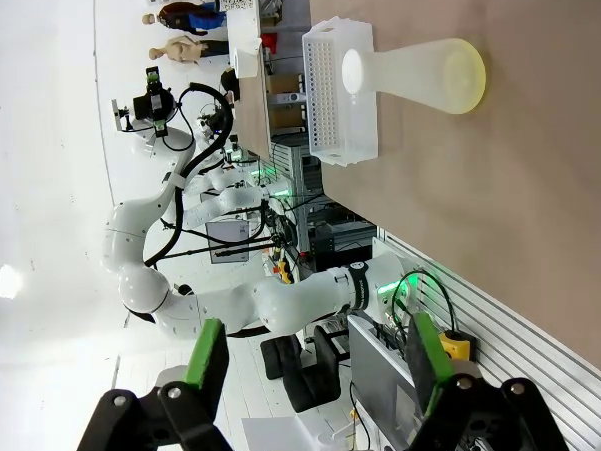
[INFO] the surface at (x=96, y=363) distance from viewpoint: 2713 millimetres
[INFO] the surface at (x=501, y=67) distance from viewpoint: 361 millimetres
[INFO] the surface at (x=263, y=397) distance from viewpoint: 2474 millimetres
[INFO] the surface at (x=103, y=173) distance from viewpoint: 3295 millimetres
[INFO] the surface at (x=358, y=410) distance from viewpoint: 1253 millimetres
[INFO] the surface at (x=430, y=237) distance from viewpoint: 577 millimetres
